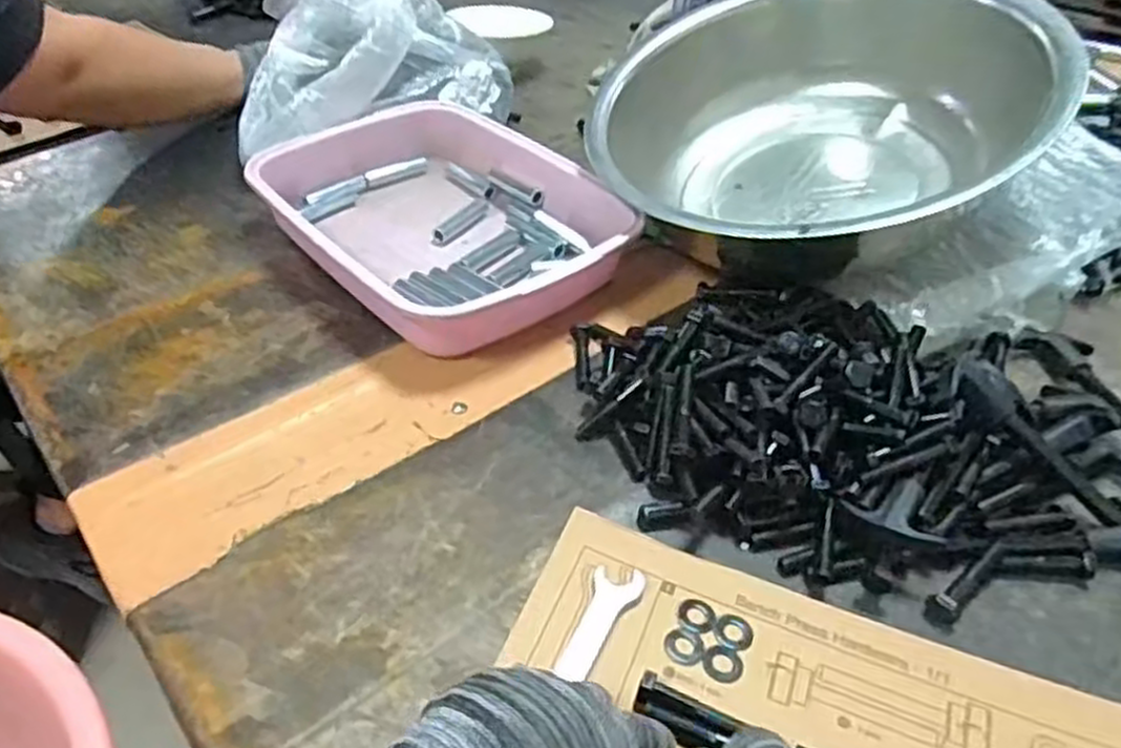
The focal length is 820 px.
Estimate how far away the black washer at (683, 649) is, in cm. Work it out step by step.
Opposite edges: (663, 647), (704, 647)
Real span ≈ 2.1 cm
Span in the image = 704 − 663 = 41 px
Distance from the camera = focal length × real span ÷ span in the image = 820 × 2.1 ÷ 41 = 42.0 cm
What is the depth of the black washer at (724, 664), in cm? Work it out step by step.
Opposite edges: (701, 663), (743, 663)
Real span ≈ 2.1 cm
Span in the image = 743 − 701 = 42 px
Distance from the camera = focal length × real span ÷ span in the image = 820 × 2.1 ÷ 42 = 41.0 cm
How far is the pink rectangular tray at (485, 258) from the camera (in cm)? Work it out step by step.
Opposite edges: (245, 168), (642, 228)
Real span ≈ 34.7 cm
Span in the image = √((642 − 245)² + (228 − 168)²) = 402 px
Distance from the camera = focal length × real span ÷ span in the image = 820 × 34.7 ÷ 402 = 70.8 cm
